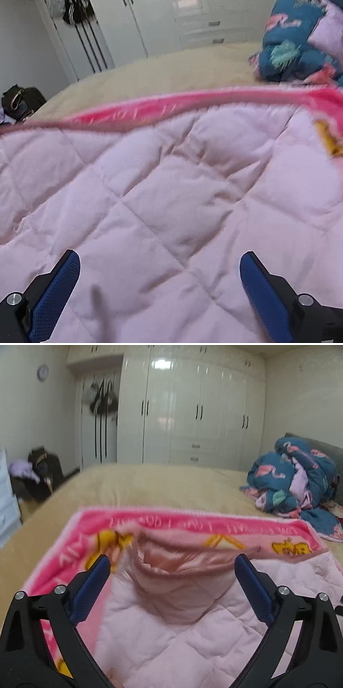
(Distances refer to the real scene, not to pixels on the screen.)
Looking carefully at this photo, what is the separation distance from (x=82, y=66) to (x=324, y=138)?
11.360ft

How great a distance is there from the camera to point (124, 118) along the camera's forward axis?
549 millimetres

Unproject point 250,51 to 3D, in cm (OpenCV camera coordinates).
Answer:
(43.9, -67.1, 103.1)

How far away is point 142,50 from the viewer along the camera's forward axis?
2233mm

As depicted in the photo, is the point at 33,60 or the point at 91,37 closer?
the point at 33,60

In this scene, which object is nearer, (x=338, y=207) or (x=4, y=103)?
(x=338, y=207)

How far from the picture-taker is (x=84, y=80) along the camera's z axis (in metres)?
1.40

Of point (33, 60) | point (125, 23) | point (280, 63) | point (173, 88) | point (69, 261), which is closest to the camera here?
point (69, 261)

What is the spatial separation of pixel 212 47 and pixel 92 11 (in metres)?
2.20

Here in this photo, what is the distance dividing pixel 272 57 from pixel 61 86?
10.416ft

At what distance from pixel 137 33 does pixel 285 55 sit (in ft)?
6.87

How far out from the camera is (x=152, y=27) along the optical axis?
205.1 centimetres

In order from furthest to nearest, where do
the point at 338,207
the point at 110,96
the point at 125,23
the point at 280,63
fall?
1. the point at 125,23
2. the point at 110,96
3. the point at 280,63
4. the point at 338,207

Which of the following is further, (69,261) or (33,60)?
(33,60)

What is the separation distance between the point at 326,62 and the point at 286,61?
0.13 metres

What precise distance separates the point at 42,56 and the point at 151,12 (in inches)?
65.61

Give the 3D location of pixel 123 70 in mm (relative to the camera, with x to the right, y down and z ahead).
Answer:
(-290, -639, 1255)

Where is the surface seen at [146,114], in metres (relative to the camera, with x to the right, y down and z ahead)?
(-0.061, -0.146, 0.540)

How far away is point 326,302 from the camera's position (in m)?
0.11

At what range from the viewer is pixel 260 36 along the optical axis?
1.99 metres

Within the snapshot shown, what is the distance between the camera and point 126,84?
92.9 cm

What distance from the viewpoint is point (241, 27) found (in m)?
1.95

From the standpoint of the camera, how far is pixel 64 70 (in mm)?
2922
